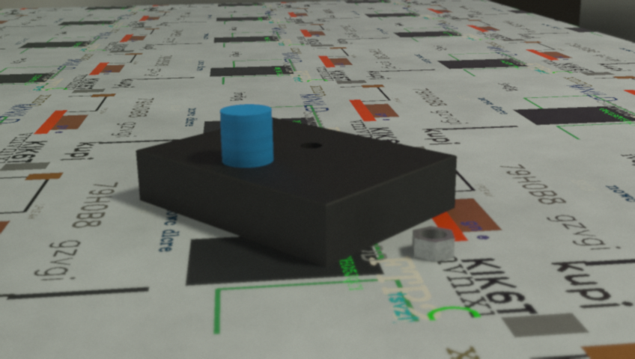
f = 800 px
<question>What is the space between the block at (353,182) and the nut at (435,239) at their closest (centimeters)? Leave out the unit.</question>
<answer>1.2</answer>
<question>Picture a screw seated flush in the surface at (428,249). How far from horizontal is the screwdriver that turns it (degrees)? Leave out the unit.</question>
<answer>0</answer>
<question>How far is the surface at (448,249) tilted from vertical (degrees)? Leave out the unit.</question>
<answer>0</answer>
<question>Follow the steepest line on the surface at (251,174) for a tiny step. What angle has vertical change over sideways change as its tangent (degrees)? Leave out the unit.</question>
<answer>0</answer>
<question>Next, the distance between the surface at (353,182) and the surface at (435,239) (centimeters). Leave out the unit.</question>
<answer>3.3</answer>
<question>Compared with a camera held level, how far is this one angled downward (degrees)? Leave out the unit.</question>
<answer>18</answer>
